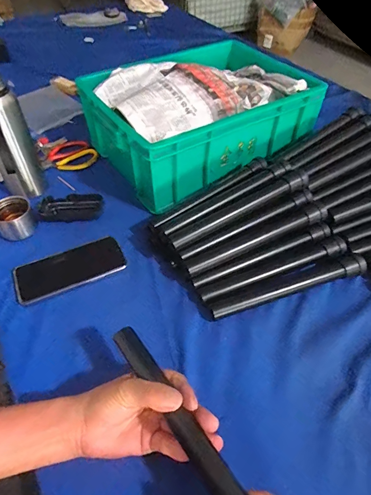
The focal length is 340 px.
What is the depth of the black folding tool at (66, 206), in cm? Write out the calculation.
Edge pixels: (37, 210), (103, 205)
True size across the view ≈ 12.1 cm
Apparent size = √((103 − 37)² + (210 − 205)²) = 66 px
Depth = focal length × true size ÷ apparent size = 340 × 12.1 ÷ 66 = 62.3 cm
